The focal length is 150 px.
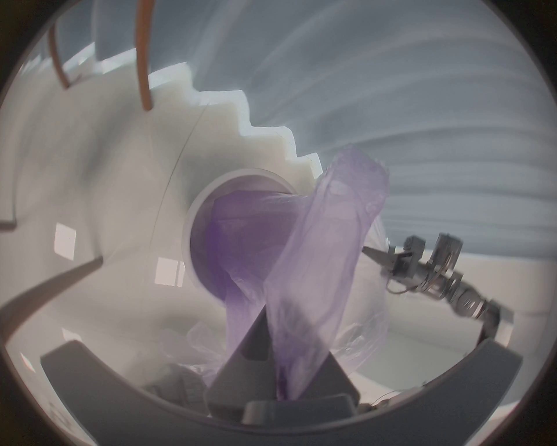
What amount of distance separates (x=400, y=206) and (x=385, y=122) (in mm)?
594

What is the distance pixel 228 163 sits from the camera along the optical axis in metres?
0.42

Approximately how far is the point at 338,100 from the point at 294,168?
0.31 m

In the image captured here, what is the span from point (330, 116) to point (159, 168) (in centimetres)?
50.6

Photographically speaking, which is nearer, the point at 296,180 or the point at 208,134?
the point at 208,134

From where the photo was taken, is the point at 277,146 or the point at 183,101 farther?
the point at 277,146

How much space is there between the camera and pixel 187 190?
0.36m

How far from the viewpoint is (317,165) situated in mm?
676

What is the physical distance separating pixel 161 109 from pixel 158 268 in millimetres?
426

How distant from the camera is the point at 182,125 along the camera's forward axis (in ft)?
1.05

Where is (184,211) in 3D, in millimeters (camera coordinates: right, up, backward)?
(-246, 32, -357)

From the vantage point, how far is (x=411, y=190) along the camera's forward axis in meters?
0.51

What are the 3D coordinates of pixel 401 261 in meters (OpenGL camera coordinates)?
(0.224, -0.069, -0.223)

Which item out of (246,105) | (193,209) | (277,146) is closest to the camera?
(193,209)

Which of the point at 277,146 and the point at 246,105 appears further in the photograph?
the point at 277,146

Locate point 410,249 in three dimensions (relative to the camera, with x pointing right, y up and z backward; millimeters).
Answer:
(241, -48, -219)

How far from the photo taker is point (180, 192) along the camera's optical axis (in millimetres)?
346

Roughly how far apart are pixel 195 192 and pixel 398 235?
57.44 inches

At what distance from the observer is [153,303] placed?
30.3 centimetres

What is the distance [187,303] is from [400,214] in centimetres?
114.1

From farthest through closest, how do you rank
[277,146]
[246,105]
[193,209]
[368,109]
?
[277,146]
[246,105]
[368,109]
[193,209]

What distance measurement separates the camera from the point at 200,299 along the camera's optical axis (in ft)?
1.28

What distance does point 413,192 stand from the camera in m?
0.51
